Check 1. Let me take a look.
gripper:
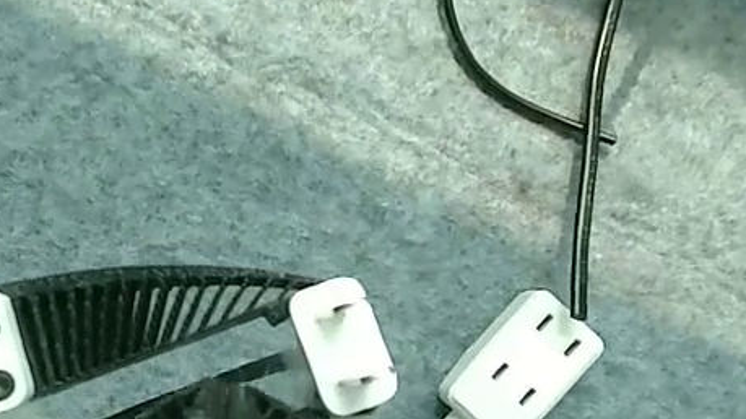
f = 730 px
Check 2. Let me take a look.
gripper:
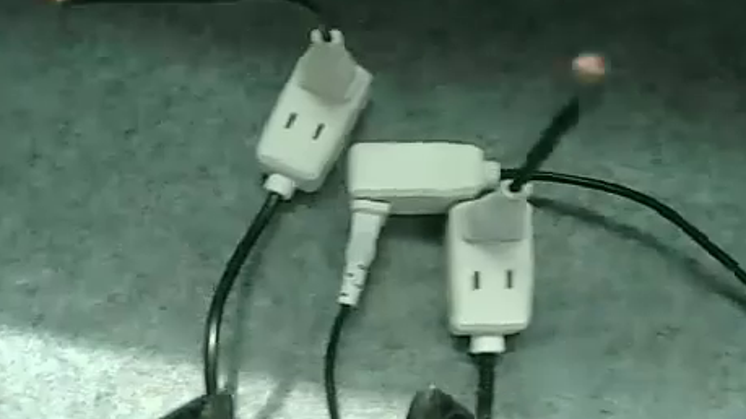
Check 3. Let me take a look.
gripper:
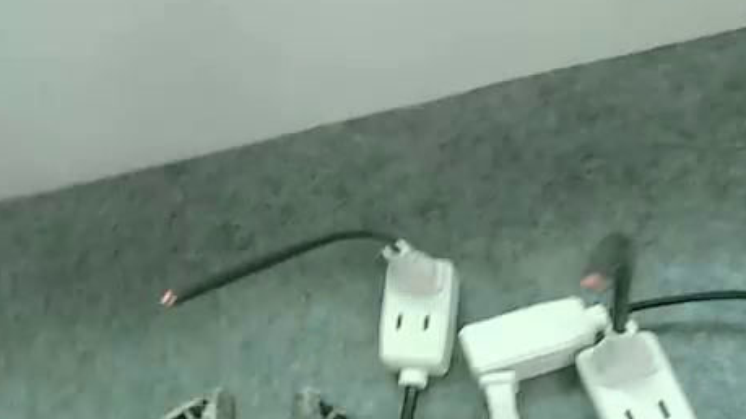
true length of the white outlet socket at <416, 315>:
58 mm.
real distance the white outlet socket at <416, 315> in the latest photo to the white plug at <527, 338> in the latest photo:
48 mm.
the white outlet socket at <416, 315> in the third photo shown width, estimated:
33 mm.
